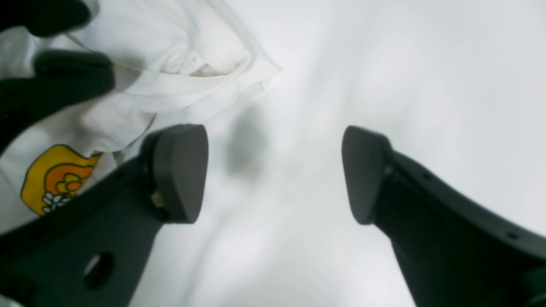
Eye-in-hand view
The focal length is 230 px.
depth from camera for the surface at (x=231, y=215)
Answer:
21.4 cm.
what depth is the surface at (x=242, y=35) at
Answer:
23.3 cm.
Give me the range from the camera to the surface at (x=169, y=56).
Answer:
22.1 cm.
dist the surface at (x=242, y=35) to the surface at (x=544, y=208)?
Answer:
34.0 cm.
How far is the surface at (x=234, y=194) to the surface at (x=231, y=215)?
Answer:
1.9 cm.
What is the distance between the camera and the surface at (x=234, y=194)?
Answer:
21.6 cm.
